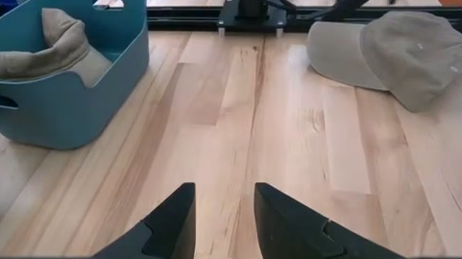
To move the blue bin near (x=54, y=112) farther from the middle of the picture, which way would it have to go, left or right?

left

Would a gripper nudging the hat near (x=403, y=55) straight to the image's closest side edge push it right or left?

right

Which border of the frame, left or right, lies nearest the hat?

right

